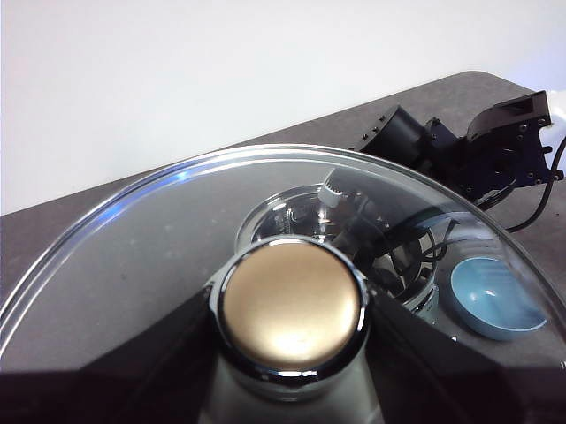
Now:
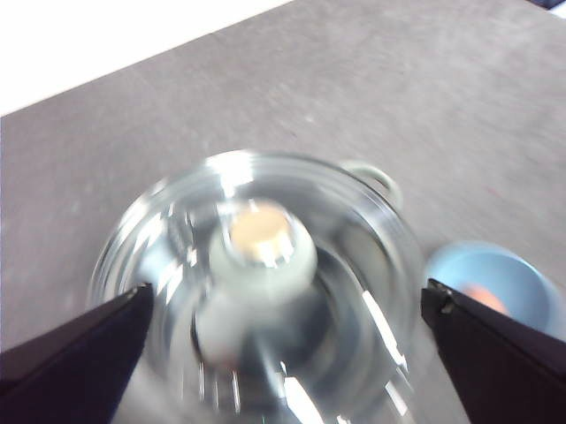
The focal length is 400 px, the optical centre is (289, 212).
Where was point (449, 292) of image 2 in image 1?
on the gripper
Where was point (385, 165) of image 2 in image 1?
hidden
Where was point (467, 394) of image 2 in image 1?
on the gripper
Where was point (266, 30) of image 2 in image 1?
[351, 120]
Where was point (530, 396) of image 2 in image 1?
on the gripper
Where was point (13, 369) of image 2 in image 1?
on the gripper
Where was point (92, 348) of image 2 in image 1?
on the gripper
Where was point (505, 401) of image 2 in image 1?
on the gripper
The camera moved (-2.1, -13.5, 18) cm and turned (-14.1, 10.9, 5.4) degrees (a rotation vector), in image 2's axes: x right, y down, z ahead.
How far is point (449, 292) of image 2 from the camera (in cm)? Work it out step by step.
Same point in image 1: it moves with the camera, so can't triangulate
Depth ~ 11.7 cm
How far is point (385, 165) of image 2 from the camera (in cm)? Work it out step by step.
Same point in image 1: hidden, so can't triangulate
Depth ~ 53.0 cm
